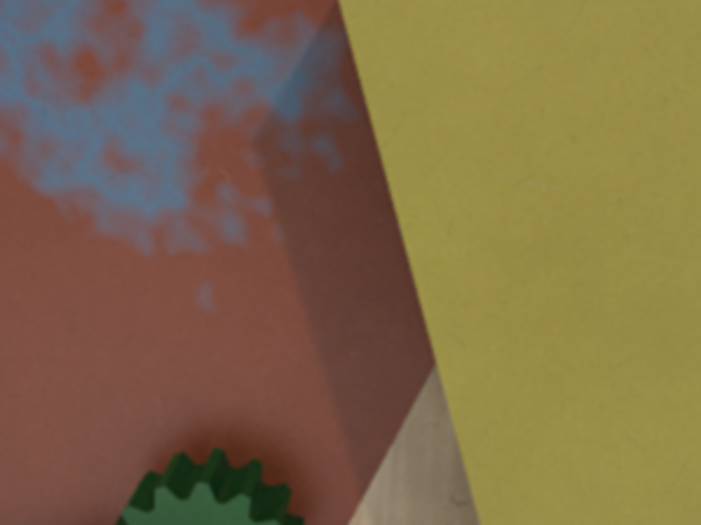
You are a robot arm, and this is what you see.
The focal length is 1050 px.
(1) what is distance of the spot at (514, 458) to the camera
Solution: ~0.170 metres.
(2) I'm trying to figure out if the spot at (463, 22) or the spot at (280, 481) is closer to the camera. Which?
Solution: The spot at (463, 22).
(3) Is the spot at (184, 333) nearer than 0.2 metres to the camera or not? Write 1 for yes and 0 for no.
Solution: 0
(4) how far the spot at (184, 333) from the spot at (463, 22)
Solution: ~0.117 metres.
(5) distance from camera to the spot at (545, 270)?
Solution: ~0.162 metres.
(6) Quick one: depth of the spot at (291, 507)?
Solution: ~0.252 metres.
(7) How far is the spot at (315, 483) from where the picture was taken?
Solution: ~0.251 metres.
